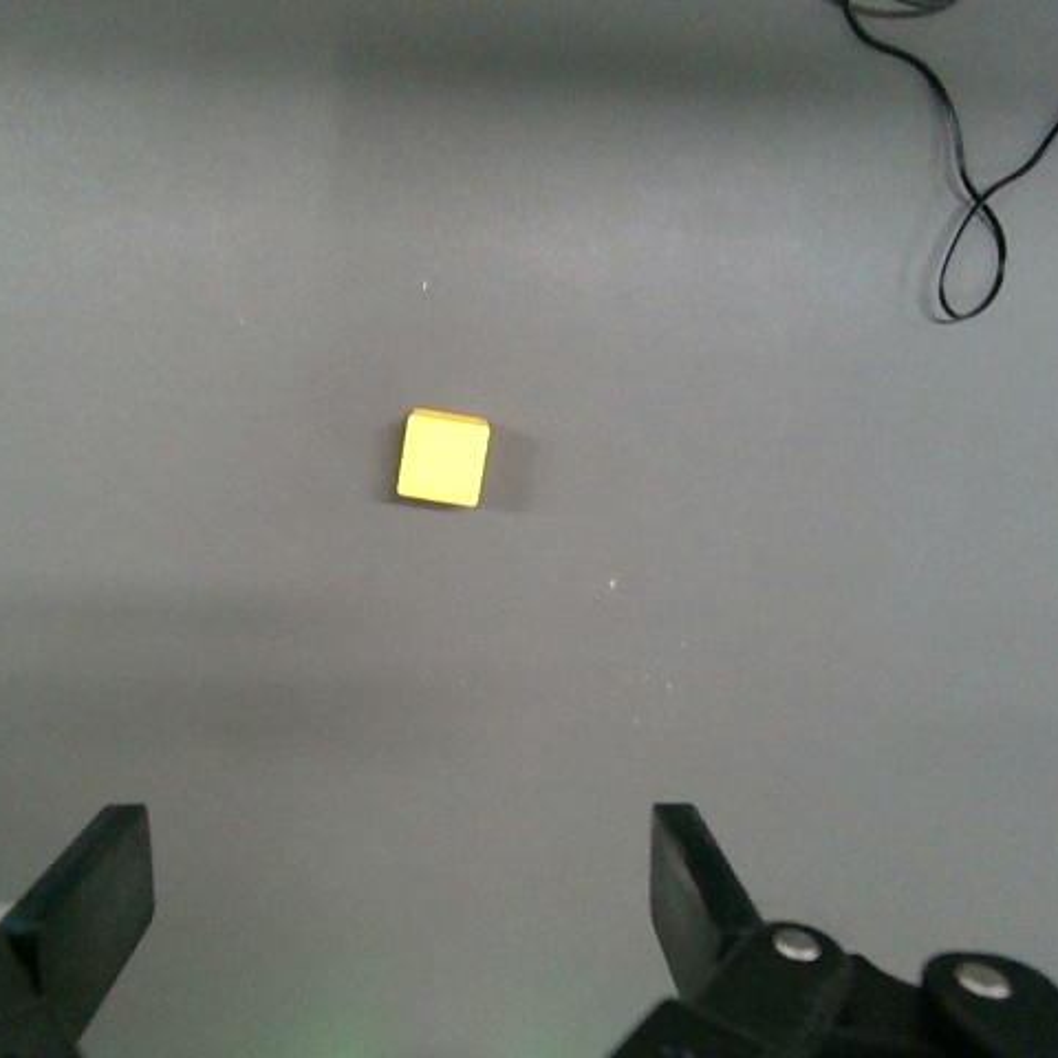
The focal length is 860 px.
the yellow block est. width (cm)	5.1
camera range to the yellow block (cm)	52.8
